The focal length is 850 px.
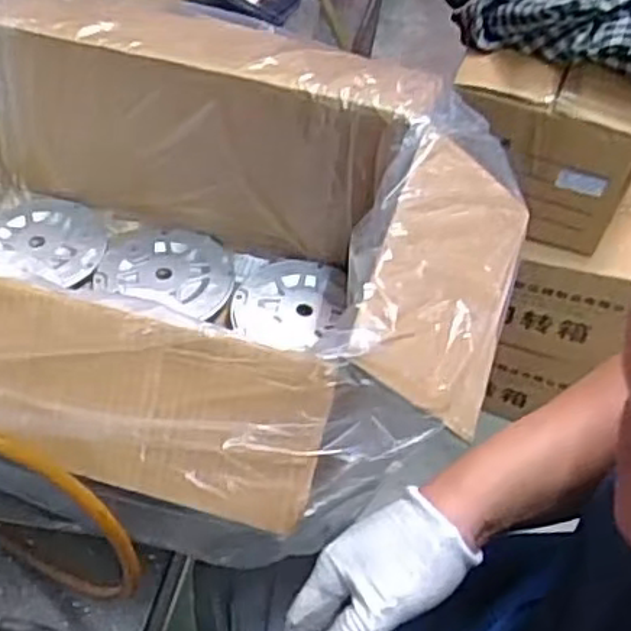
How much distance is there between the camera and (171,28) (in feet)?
2.564

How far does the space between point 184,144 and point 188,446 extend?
34.6cm

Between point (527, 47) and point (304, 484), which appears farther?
point (527, 47)

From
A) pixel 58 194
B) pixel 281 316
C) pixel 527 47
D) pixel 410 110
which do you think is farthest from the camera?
pixel 527 47

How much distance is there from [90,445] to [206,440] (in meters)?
0.083

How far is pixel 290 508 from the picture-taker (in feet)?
1.829

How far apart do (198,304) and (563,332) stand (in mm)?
659

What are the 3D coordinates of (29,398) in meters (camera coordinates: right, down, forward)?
(-0.198, 0.057, 0.574)

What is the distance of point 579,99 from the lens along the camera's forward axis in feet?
3.376

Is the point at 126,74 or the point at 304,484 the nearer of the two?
the point at 304,484

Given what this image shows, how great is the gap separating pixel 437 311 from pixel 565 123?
0.510 m

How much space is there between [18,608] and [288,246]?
1.387ft

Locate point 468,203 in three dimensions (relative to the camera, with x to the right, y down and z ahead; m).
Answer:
(0.118, -0.087, 0.676)

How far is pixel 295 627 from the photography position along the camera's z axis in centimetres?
47.9

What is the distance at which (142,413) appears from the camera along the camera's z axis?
0.566 m

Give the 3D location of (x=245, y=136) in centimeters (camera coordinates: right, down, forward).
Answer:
(-6.4, -16.0, 77.1)

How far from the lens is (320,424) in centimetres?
55.1

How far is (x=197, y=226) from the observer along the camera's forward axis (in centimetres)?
87.3

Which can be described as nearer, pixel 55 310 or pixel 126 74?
pixel 55 310

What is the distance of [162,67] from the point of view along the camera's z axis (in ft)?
2.414

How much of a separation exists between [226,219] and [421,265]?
301 mm

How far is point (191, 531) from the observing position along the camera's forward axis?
597mm

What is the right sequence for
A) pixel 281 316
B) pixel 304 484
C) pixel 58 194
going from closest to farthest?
pixel 304 484 < pixel 281 316 < pixel 58 194
